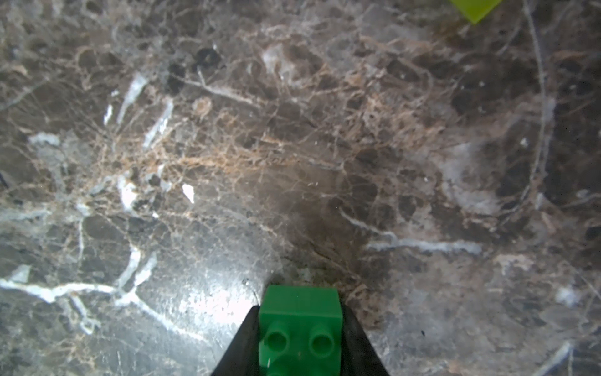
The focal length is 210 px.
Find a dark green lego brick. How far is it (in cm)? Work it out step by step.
Pixel: (299, 312)
Edge pixels: (259, 330), (341, 330)
Apparent size = 341 - 259 = 82 px
True size ≈ 3.0 cm
Distance = focal length · true size / apparent size = 210 · 3.0 / 82 = 7.7 cm
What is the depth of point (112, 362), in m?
0.111
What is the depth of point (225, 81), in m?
0.091
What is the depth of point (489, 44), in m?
0.081
